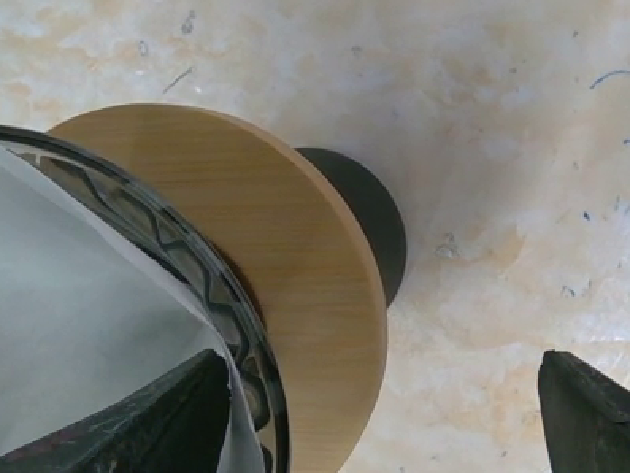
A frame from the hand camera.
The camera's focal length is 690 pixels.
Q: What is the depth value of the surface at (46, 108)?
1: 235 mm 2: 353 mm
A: 2: 353 mm
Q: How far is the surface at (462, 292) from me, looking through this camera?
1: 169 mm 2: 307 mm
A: 2: 307 mm
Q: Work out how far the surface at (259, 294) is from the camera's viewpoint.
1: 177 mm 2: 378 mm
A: 1: 177 mm
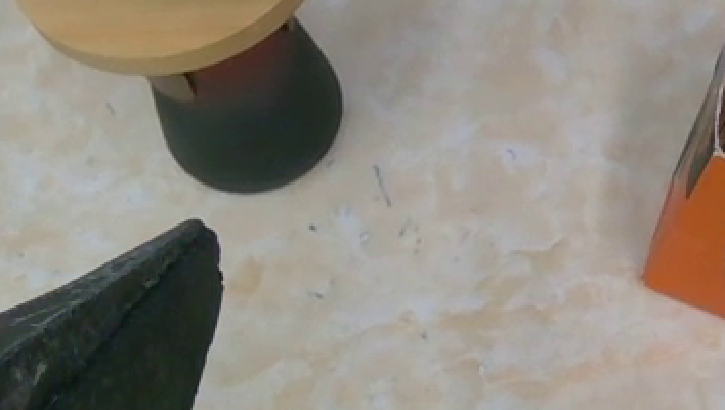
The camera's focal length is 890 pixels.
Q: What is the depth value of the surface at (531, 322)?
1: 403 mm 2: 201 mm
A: 1: 403 mm
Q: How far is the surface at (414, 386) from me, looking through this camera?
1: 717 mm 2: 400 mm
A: 2: 400 mm
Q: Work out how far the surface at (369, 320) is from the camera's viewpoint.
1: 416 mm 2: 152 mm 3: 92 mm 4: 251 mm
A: 1: 416 mm
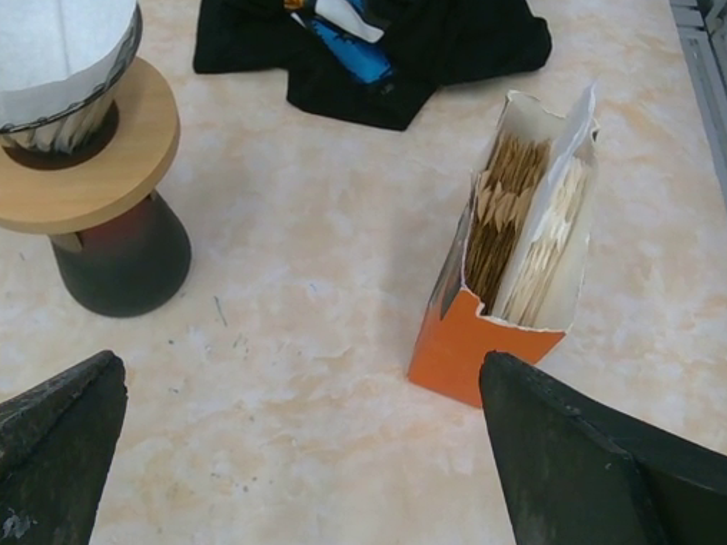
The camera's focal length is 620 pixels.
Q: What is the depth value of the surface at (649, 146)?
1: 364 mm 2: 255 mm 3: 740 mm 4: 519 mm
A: 4: 519 mm
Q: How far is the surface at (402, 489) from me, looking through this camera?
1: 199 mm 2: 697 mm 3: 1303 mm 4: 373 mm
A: 4: 373 mm
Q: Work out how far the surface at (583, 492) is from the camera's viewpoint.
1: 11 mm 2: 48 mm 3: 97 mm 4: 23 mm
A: 3: 97 mm
